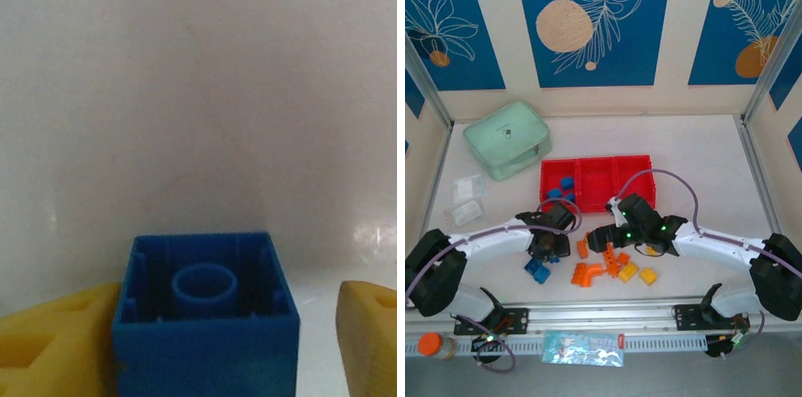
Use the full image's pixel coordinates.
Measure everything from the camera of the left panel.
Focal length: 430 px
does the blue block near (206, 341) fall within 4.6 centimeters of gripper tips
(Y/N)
Y.
